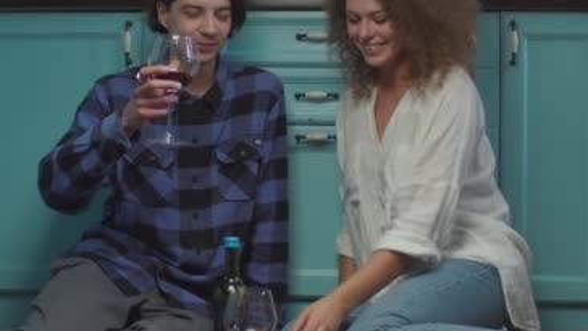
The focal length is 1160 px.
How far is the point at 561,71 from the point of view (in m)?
2.96

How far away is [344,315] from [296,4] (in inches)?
41.6

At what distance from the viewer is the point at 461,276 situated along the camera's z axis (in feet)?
7.53

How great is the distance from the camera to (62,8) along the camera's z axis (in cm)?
299

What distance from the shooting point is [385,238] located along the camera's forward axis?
87.4 inches

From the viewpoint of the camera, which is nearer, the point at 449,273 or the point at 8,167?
the point at 449,273

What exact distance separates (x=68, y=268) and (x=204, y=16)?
0.63m

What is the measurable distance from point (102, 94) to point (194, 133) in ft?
0.74

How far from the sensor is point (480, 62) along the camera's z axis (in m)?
2.96

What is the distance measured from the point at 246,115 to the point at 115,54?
0.51 m

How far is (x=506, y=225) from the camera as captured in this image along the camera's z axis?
2.44 metres

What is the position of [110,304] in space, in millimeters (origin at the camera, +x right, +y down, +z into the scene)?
(-387, 293, 2437)

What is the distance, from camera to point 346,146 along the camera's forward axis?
252 centimetres

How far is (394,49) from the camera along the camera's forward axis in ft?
7.91

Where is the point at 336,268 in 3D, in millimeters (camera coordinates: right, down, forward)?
(109, 263, 2950)

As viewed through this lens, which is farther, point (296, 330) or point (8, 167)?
point (8, 167)

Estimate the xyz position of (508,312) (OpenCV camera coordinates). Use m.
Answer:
(0.44, 0.30, 2.37)

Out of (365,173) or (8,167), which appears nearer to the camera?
(365,173)

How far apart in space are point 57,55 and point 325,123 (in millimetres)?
721

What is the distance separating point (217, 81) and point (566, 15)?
0.94 m

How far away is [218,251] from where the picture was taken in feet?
8.43
